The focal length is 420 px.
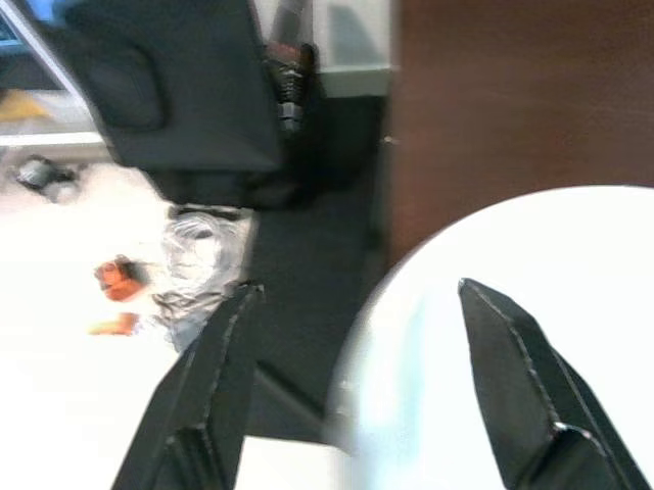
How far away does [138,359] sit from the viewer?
906mm

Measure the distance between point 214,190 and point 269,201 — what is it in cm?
12.7

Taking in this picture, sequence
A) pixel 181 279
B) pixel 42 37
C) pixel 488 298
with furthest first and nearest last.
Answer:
pixel 181 279 > pixel 42 37 > pixel 488 298

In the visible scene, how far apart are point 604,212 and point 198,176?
0.85 meters

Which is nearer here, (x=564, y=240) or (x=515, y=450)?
(x=515, y=450)

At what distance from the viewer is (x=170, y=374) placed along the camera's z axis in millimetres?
78

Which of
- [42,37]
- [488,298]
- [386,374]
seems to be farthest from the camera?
[42,37]

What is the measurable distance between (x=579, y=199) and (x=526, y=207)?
0.062 ft

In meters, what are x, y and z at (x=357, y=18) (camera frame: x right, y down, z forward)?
(0.064, -0.489, 0.886)

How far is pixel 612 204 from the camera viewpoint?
0.14 m

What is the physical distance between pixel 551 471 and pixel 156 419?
6.8cm

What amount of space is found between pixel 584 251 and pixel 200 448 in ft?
0.47

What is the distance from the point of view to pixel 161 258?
101.0 centimetres

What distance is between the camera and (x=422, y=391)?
135mm

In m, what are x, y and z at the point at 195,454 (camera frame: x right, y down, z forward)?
(-0.022, 0.034, 0.068)

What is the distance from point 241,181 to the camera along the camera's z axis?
878mm

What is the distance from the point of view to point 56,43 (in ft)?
2.29

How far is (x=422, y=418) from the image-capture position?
132 mm

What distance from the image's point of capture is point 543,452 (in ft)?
0.23

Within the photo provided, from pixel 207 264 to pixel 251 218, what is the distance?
0.15m

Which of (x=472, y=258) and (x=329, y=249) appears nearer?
(x=472, y=258)

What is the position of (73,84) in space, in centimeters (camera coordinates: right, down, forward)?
(-46.8, -29.8, 75.9)

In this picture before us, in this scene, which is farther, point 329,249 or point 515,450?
point 329,249
